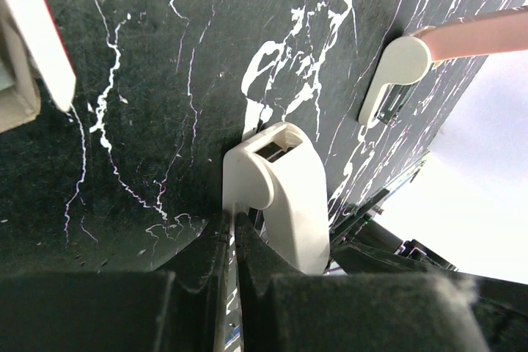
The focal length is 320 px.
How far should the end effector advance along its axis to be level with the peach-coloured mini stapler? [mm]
54 millimetres
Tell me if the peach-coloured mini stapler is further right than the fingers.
yes
